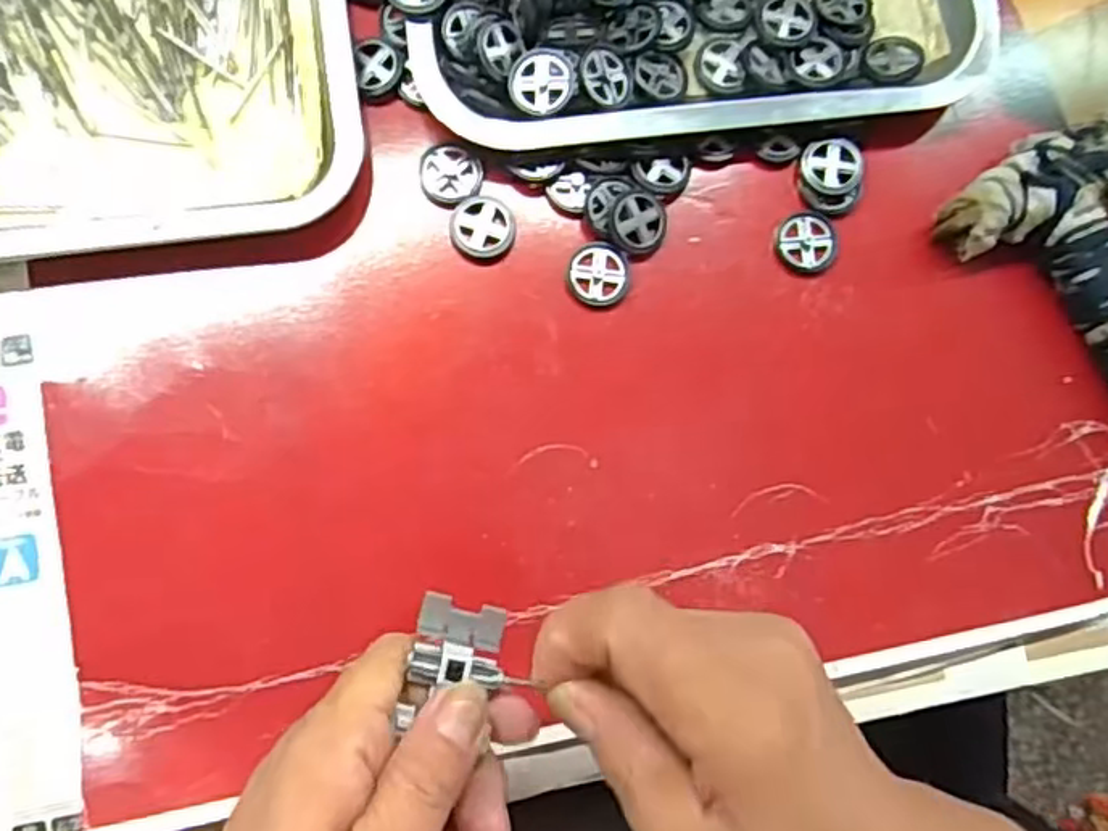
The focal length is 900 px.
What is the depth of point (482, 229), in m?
0.387
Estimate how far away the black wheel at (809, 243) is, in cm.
39.6
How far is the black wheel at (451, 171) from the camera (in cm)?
39.0
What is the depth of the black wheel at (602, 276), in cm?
39.0
